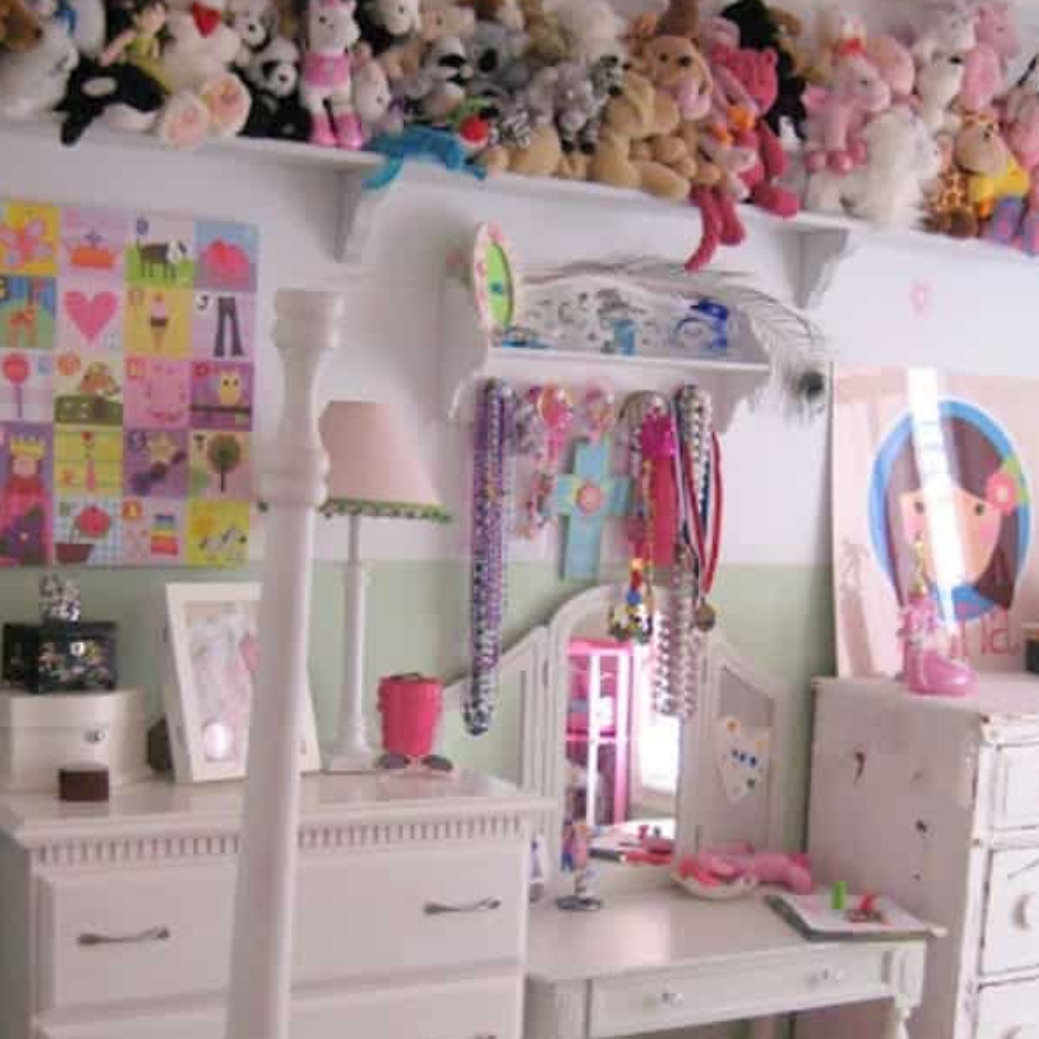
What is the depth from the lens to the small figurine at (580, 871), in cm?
321.5
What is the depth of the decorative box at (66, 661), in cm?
252.0
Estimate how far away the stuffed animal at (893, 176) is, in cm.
322.9
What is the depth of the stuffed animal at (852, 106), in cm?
319.9
